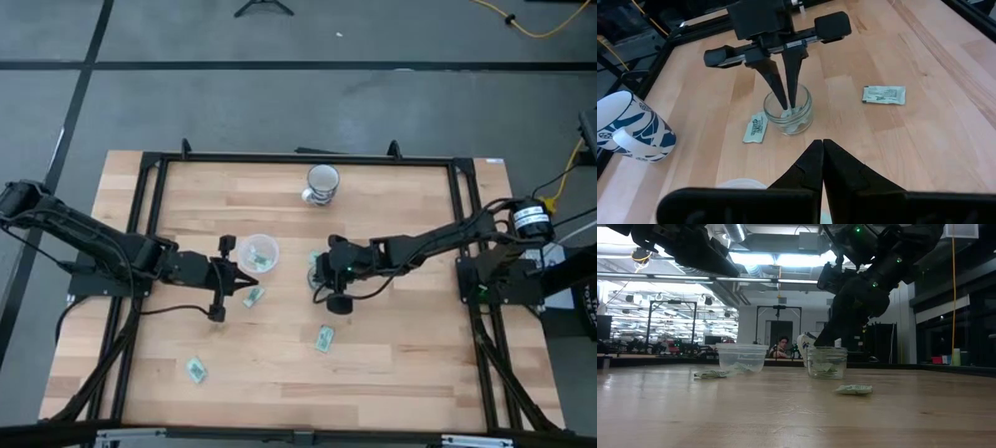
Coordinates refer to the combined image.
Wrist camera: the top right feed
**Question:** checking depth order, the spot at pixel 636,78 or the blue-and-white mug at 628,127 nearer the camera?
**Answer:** the blue-and-white mug at 628,127

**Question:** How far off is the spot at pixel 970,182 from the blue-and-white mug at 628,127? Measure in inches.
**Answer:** about 17.1 in

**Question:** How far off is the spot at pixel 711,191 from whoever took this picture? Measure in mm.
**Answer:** about 35 mm

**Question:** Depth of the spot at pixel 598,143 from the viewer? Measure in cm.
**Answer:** about 27.7 cm

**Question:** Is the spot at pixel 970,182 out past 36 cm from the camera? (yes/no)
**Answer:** no

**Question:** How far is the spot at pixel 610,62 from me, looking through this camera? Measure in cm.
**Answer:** about 248.7 cm

